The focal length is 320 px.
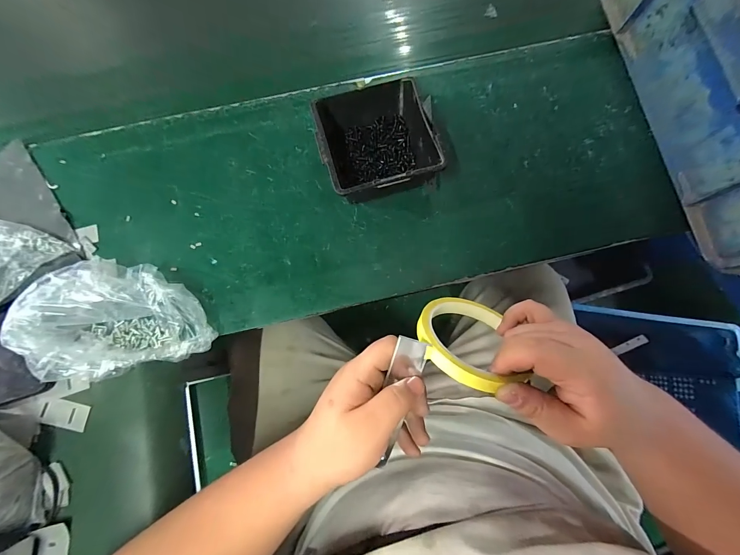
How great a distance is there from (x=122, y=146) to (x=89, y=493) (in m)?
0.385

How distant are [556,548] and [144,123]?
595mm

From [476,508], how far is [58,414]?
0.408m

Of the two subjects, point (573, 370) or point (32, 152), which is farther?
point (32, 152)

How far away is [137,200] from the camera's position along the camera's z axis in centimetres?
37.7

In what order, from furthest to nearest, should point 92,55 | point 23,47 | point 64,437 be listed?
point 92,55 → point 23,47 → point 64,437

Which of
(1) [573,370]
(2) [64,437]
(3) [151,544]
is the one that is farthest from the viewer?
(2) [64,437]

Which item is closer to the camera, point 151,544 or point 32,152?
point 151,544

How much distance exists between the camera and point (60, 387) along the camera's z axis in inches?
12.72

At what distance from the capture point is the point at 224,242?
0.369 meters

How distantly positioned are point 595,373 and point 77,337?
1.517ft

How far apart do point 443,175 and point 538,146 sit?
126 mm

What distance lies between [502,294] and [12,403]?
641 mm

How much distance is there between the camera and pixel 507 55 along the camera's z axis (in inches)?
16.60

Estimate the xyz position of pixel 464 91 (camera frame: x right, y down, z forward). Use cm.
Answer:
(12.0, -23.8, 40.5)

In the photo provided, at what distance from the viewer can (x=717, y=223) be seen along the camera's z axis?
0.338 m

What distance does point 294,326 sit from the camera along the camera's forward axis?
528 mm

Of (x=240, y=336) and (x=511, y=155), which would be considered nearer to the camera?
(x=511, y=155)

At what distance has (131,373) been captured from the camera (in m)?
0.325

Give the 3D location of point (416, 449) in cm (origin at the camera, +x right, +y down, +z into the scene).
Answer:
(3.9, 14.4, 26.6)

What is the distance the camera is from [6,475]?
280mm

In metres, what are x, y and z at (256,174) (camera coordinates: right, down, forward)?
(-0.138, -0.125, 0.384)

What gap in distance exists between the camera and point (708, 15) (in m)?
0.297
